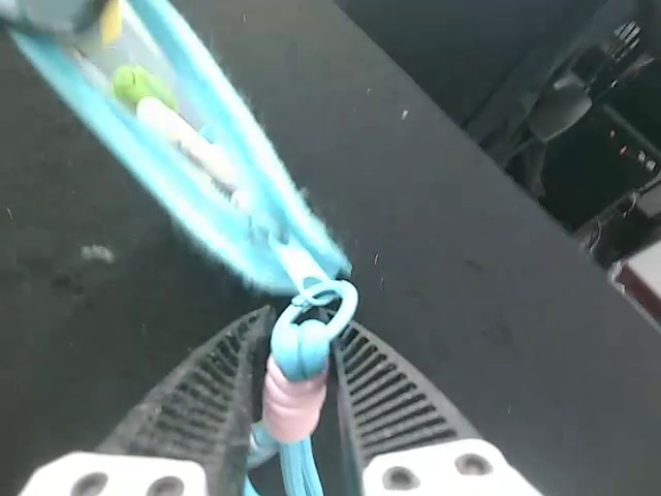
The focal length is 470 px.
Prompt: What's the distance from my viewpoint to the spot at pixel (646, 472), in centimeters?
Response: 32.0 centimeters

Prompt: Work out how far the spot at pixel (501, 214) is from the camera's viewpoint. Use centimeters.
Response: 41.9 centimeters

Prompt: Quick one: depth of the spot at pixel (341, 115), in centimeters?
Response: 41.5 centimeters

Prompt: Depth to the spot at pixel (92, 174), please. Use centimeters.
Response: 29.4 centimeters

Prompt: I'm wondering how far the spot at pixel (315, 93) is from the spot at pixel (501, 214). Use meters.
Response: 0.198 meters

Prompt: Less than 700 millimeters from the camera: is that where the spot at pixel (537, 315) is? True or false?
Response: True

